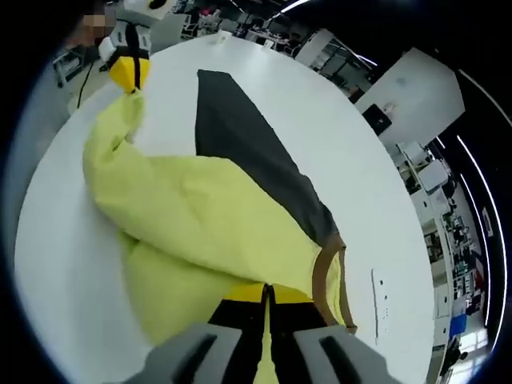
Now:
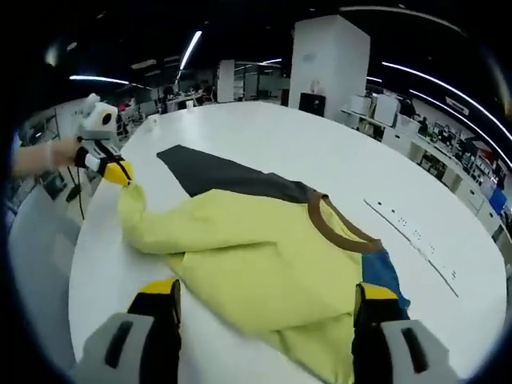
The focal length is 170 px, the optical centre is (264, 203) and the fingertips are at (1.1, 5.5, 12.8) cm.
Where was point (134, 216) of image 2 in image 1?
[101, 145]
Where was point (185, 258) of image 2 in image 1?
[136, 253]
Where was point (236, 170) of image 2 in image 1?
[270, 144]
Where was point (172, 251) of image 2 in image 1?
[128, 230]
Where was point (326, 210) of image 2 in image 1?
[335, 268]
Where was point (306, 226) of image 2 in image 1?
[304, 278]
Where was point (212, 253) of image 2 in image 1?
[175, 264]
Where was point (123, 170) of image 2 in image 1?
[136, 70]
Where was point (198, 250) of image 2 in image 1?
[160, 248]
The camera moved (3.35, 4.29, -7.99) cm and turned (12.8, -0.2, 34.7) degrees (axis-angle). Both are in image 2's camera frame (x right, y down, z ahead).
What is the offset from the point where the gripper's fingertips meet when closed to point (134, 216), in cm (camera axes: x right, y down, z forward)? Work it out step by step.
In image 1: (101, 145)
Lens distortion: too large to triangulate
Depth ≈ 17.6 cm
Right of the camera ≈ -17.2 cm
Down from the camera ≈ 1.7 cm
From the fingertips = (right, down, depth) - fingertips = (-17.2, 1.7, 17.6) - (1.1, 5.5, 12.8) = (-18.3, -3.8, 4.8) cm
Between the fingers? no
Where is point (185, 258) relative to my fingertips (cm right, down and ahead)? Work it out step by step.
In image 1: (136, 253)
Lens distortion: too large to triangulate
Depth ≈ 17.1 cm
Right of the camera ≈ -9.0 cm
Down from the camera ≈ 6.3 cm
From the fingertips = (right, down, depth) - fingertips = (-9.0, 6.3, 17.1) - (1.1, 5.5, 12.8) = (-10.1, 0.8, 4.3) cm
Between the fingers? no
